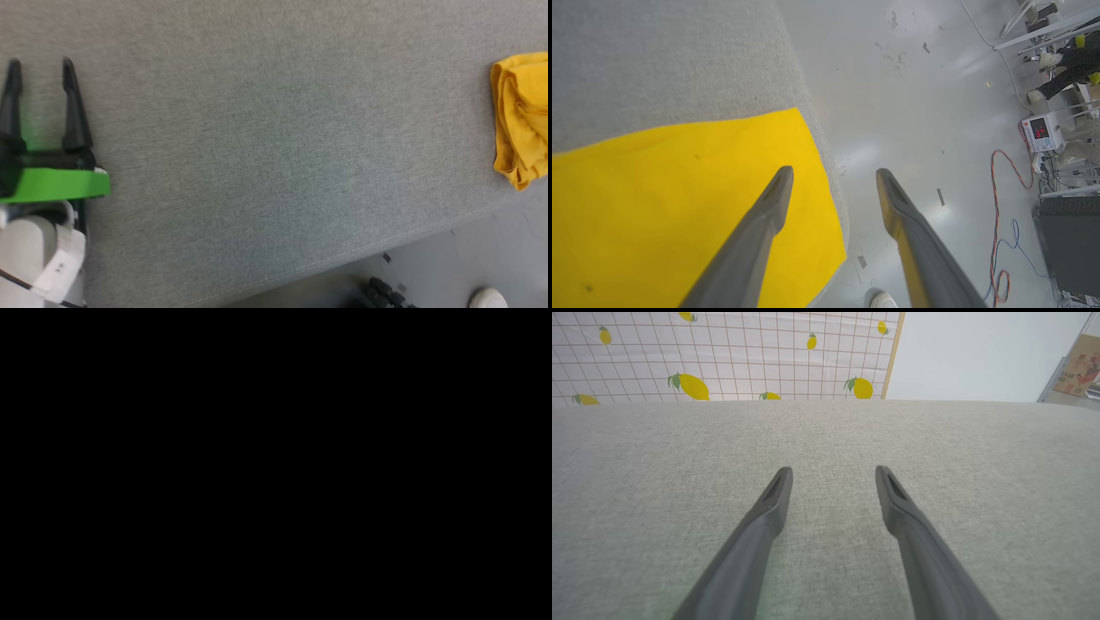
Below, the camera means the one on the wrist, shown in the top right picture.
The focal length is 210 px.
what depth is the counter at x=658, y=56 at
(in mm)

145

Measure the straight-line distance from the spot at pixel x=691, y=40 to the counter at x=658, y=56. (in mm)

26

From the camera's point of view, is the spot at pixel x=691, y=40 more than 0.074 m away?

Yes.

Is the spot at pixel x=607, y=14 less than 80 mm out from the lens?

No.

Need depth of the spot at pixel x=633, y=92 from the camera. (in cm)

13.2

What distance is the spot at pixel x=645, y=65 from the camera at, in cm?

13.9

